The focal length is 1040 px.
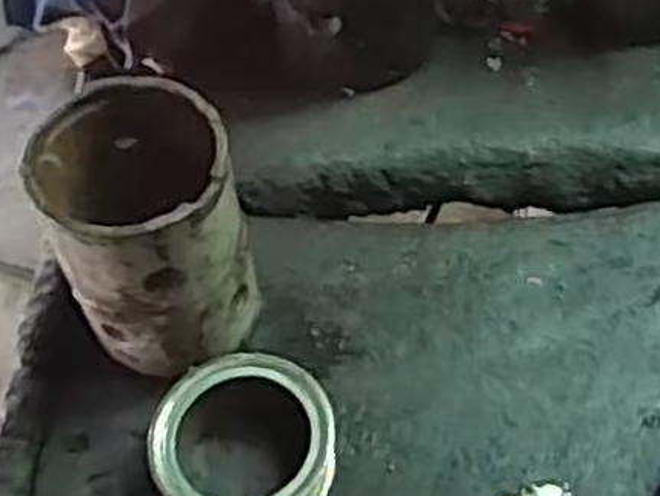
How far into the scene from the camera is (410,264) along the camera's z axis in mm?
463

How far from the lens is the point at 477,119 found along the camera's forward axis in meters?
0.50

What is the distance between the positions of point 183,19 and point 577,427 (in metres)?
0.27

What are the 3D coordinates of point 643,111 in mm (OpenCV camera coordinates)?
(152, -66, 487)

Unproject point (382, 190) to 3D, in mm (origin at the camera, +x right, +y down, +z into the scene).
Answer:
(27, -28, 505)

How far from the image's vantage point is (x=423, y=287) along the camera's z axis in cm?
45.6

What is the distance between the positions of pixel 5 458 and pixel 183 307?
9.0cm

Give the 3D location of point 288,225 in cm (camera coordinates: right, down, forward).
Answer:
(-1.6, -1.0, 47.9)

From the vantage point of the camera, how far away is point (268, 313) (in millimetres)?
455

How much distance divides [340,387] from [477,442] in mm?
61

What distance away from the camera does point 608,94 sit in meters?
0.49

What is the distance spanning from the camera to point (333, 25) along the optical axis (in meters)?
0.48

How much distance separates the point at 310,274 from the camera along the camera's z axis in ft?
1.52

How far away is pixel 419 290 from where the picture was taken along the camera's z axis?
1.494 feet

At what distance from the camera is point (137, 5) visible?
49.7cm

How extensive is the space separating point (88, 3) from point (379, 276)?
0.20 m

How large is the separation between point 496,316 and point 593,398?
54 millimetres
